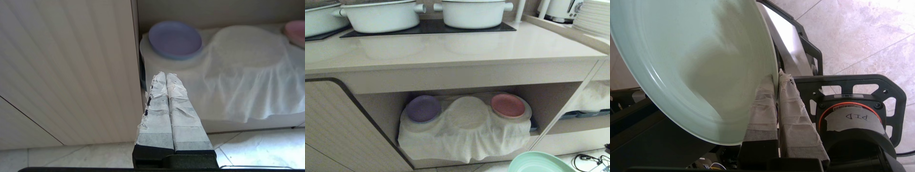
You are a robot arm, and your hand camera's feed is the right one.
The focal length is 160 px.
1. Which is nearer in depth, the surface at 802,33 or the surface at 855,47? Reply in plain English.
Measured from the camera, the closer of the surface at 802,33 and the surface at 855,47 is the surface at 802,33.
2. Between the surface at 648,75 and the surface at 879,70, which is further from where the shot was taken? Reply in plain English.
Given the surface at 879,70 and the surface at 648,75, the farther one from the lens is the surface at 879,70.
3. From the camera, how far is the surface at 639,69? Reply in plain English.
Seen from the camera, the surface at 639,69 lies at a depth of 16.7 centimeters.
